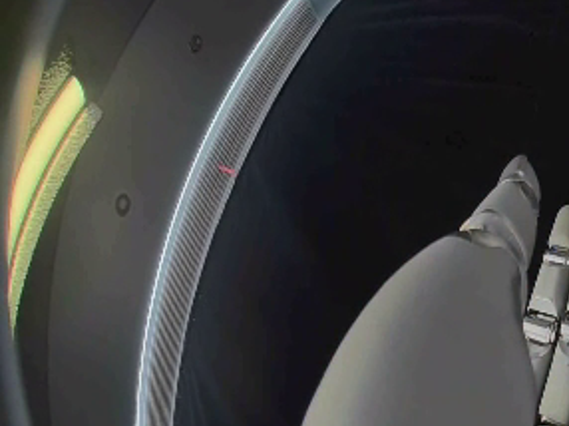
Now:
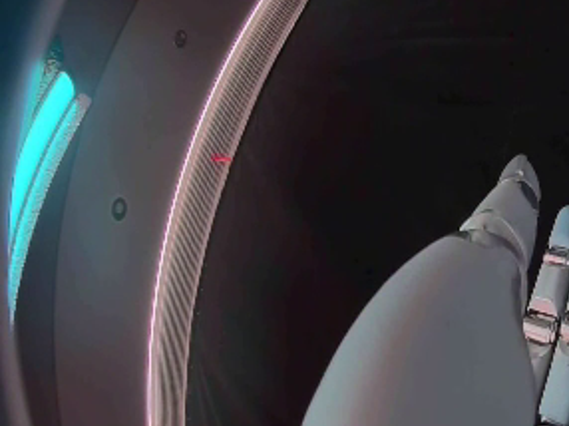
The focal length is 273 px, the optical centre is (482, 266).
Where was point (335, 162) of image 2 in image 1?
[340, 192]
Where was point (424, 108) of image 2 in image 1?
[431, 151]
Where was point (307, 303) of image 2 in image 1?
[304, 328]
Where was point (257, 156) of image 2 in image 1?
[263, 171]
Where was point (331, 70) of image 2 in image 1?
[342, 97]
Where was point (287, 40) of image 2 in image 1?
[300, 58]
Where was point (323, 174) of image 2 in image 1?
[327, 202]
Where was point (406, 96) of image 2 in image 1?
[414, 136]
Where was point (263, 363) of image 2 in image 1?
[256, 379]
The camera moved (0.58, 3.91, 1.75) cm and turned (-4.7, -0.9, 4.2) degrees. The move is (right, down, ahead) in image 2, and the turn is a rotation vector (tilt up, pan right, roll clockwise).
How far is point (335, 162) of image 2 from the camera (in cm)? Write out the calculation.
Match in image 1: (340, 192)
Lens distortion: too large to triangulate
Depth ≈ 71.4 cm
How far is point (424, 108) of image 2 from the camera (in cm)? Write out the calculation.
Match in image 1: (431, 151)
Lens distortion: too large to triangulate
Depth ≈ 66.4 cm
